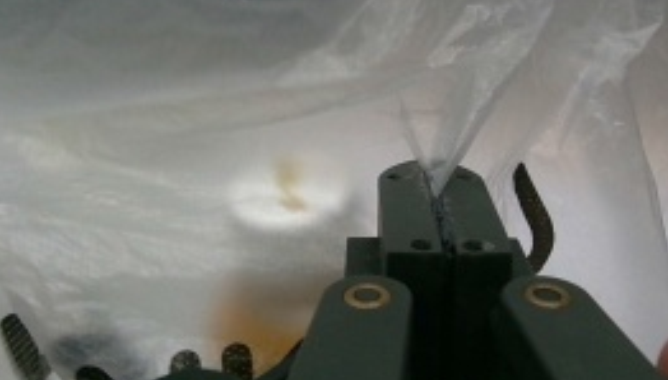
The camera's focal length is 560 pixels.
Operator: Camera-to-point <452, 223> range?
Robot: 0.092 m
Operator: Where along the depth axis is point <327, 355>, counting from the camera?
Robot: 0.063 m
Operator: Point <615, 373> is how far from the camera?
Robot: 0.056 m
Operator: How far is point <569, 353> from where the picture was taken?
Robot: 0.060 m
